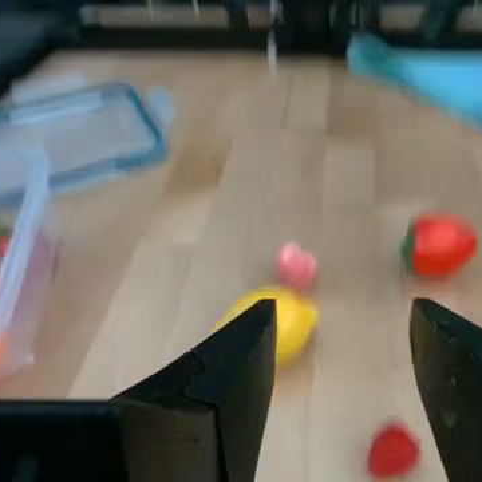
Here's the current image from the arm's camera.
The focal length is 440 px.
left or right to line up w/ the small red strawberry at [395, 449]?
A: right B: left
A: right
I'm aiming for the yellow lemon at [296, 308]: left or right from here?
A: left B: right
A: left
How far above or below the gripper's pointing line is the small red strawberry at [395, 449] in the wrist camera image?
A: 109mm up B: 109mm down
B: 109mm down
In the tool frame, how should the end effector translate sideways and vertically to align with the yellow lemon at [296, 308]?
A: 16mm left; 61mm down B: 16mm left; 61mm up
A: 16mm left; 61mm down
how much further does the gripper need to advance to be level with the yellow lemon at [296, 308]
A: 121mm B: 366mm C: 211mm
A: 121mm
